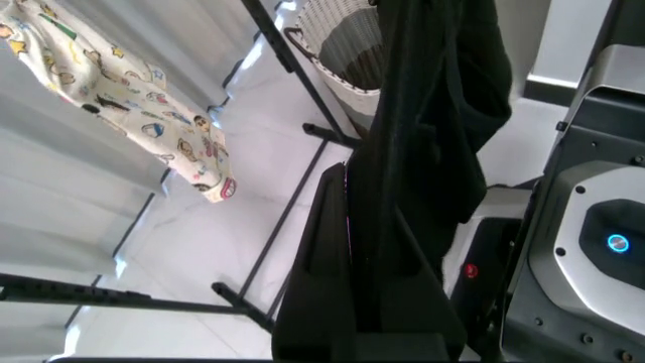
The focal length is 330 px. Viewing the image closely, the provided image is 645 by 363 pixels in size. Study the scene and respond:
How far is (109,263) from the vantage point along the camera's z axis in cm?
135.0

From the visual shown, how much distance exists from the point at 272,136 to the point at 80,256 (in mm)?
882

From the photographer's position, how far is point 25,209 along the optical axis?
105.8 cm

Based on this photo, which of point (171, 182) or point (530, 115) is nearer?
point (530, 115)

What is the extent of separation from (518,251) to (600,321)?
7.5 centimetres

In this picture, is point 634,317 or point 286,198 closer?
point 634,317

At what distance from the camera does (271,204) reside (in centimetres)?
127.1

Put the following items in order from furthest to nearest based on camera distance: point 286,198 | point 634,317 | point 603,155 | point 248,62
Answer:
1. point 248,62
2. point 286,198
3. point 603,155
4. point 634,317

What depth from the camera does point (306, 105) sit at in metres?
1.397

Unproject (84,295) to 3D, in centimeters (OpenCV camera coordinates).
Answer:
(-45.3, 21.4, 61.9)

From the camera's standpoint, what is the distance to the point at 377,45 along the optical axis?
1189 mm

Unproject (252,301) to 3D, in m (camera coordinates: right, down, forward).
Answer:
(-0.233, 0.405, 1.123)

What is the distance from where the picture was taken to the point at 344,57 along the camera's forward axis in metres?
1.169

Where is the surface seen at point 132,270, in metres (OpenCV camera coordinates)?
(-0.784, 0.360, 1.353)

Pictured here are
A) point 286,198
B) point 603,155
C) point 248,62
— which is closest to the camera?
point 603,155

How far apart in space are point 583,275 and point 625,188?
0.087m

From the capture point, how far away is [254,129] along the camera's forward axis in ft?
4.754

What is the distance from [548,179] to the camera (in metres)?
0.307

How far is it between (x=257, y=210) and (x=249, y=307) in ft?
1.185

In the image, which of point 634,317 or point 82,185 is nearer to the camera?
point 634,317

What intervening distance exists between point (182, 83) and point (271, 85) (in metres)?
0.387

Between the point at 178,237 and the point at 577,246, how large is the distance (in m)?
1.354

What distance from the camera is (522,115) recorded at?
1.040 meters
